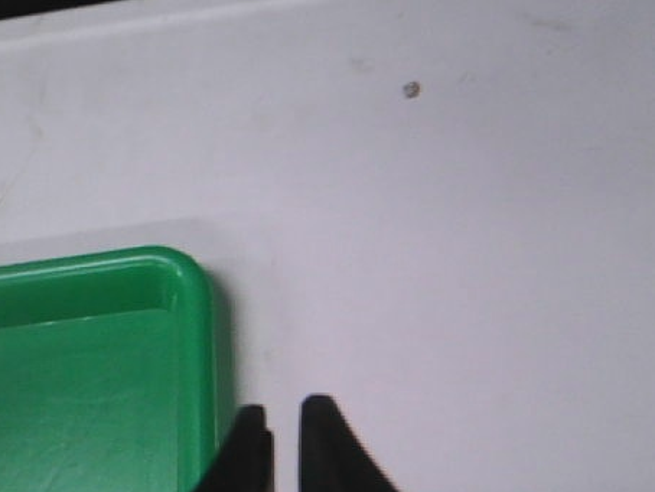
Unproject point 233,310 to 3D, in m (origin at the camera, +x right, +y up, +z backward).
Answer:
(-0.043, -0.030, -0.322)

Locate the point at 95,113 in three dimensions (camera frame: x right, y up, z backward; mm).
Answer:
(-125, 72, -379)

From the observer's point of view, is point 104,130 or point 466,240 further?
point 104,130

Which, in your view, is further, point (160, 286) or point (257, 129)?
point (257, 129)

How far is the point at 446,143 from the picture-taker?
35.4 cm

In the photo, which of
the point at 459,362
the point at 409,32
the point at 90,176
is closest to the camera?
the point at 459,362

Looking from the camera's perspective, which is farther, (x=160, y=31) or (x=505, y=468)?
(x=160, y=31)

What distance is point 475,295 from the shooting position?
317 mm

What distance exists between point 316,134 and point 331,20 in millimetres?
75

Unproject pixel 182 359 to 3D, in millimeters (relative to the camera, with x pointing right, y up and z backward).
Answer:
(-62, -49, -300)

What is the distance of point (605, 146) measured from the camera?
346 mm

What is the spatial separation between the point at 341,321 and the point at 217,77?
0.513ft

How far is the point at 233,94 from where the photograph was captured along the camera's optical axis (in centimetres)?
37.8

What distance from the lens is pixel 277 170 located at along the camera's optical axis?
354mm

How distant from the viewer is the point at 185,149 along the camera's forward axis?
0.364 m

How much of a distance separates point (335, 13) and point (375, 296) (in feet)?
0.558

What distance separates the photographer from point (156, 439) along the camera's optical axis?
29.7cm

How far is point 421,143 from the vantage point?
0.355 m

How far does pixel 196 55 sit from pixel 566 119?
0.641ft

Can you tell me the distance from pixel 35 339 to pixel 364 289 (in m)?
0.154

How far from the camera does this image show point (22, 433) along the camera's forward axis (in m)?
0.302

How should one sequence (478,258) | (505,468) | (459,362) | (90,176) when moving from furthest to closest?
(90,176) > (478,258) > (459,362) > (505,468)

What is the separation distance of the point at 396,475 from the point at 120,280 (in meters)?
0.144
